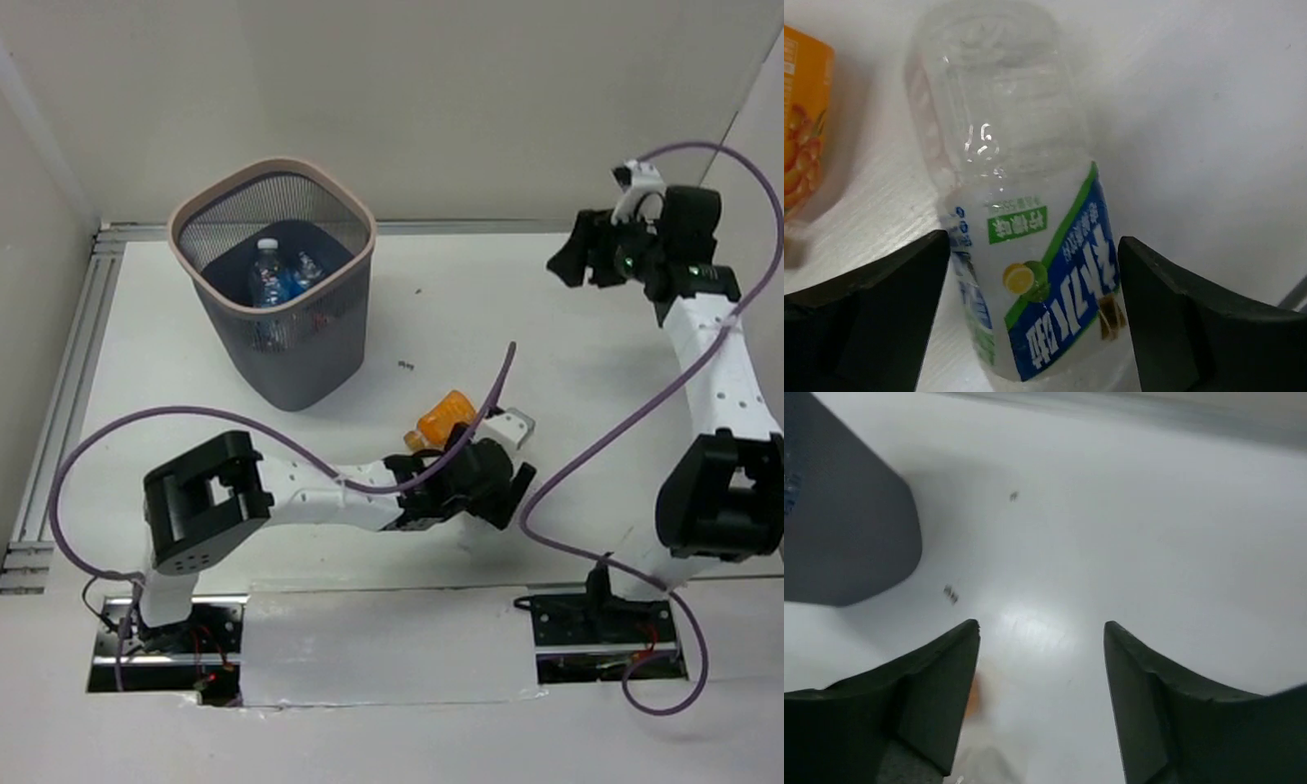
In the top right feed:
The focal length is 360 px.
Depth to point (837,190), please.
18.3 centimetres

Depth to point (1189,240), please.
20.5 centimetres

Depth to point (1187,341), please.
7.6 centimetres

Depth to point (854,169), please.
18.4 centimetres

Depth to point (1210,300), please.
7.8 centimetres

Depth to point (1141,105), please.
20.4 centimetres

